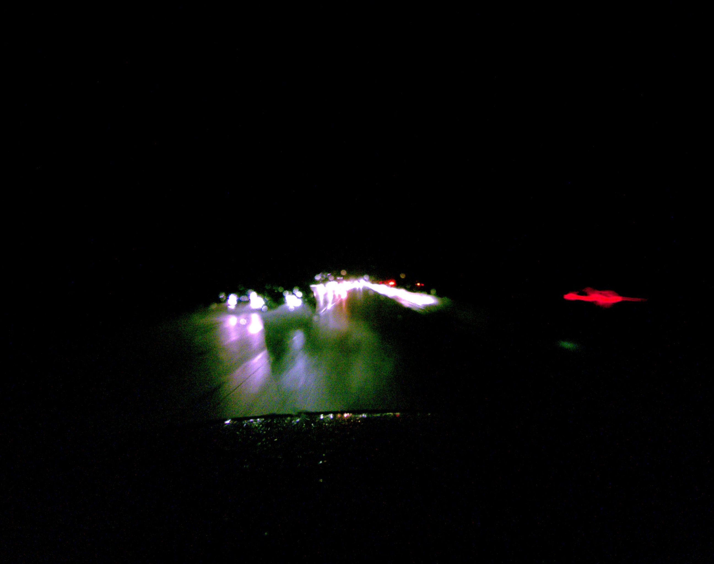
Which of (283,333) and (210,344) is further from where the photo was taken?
(283,333)

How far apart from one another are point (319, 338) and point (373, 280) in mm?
4303

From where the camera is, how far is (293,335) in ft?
27.3

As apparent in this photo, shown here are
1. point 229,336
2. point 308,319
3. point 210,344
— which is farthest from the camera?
point 308,319

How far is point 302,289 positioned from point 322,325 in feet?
8.93

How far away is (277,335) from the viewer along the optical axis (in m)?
8.26

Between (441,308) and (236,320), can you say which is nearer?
(441,308)

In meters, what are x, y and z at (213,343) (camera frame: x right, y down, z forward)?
(-4.28, 1.74, 7.41)

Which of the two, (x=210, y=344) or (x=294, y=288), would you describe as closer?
(x=210, y=344)

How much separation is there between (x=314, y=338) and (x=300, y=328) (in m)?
2.06

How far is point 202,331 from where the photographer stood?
9.46 m

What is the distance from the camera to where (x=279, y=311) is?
9.97 meters

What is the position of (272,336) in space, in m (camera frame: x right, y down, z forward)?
(-2.84, 1.69, 8.27)

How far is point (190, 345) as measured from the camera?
7268 mm

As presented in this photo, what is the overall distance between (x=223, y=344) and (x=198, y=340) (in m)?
1.36

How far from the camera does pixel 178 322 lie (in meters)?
11.8

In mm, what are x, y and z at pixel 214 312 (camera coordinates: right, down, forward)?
(-8955, 1741, 15583)

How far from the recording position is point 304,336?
8011 millimetres

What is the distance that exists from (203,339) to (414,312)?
9.11 m

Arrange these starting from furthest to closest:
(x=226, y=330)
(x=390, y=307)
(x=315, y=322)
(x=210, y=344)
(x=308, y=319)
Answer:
(x=390, y=307)
(x=308, y=319)
(x=315, y=322)
(x=226, y=330)
(x=210, y=344)

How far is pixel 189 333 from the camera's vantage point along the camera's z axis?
29.8ft

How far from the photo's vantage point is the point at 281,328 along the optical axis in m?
9.85

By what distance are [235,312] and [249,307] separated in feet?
2.44
